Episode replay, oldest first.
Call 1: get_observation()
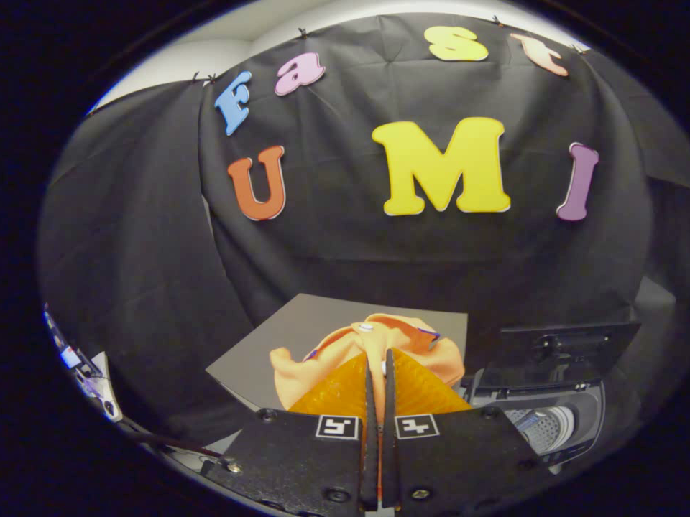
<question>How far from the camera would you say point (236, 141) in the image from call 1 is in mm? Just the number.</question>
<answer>789</answer>
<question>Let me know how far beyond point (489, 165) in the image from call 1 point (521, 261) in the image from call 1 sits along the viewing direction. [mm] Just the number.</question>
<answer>93</answer>
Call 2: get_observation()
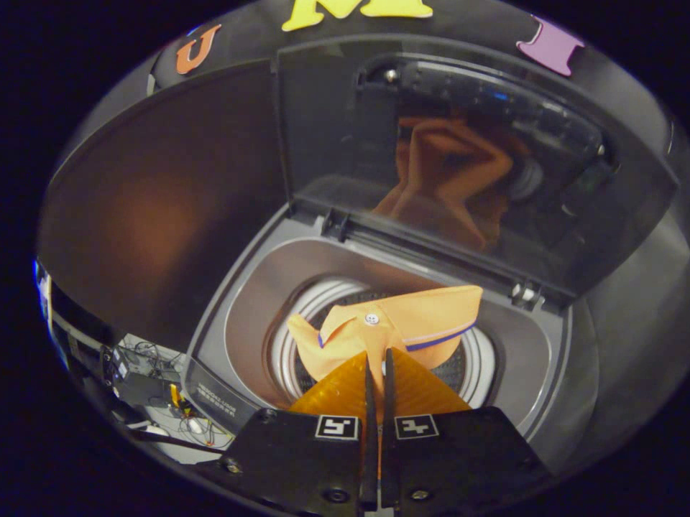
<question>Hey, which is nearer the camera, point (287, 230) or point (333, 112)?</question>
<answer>point (333, 112)</answer>
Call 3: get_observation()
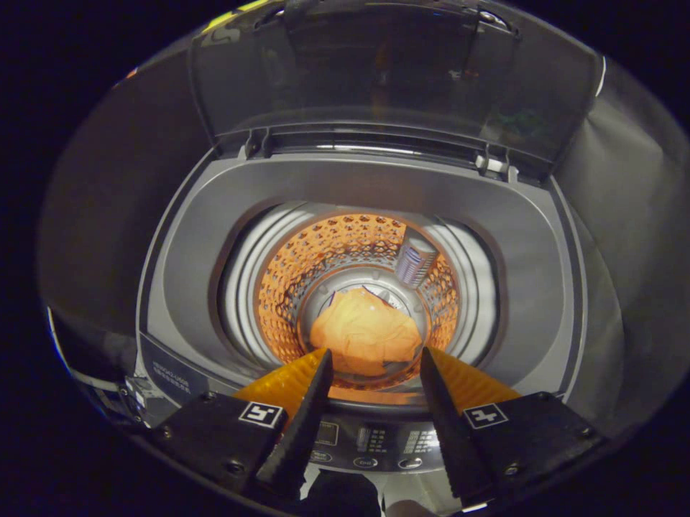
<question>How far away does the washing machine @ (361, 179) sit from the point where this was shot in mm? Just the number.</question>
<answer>180</answer>
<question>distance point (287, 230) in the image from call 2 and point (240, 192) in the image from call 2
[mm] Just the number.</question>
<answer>96</answer>
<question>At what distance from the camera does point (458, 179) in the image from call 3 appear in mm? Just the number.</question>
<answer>152</answer>
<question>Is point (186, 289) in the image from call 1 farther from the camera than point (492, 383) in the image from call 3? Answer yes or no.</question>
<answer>Yes</answer>
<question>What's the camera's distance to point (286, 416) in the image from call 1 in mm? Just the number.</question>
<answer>66</answer>
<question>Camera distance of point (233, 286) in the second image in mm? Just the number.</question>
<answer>239</answer>
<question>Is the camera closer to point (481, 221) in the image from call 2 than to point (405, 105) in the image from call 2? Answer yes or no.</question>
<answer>No</answer>
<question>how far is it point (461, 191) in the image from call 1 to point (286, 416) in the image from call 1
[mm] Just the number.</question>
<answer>665</answer>
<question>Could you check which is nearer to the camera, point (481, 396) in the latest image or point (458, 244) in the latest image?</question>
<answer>point (481, 396) in the latest image</answer>
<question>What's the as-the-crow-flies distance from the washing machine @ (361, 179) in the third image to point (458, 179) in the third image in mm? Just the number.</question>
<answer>79</answer>
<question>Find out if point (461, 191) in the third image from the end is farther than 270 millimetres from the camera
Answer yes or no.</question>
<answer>Yes</answer>
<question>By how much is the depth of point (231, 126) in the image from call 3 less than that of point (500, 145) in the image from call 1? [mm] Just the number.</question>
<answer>259</answer>
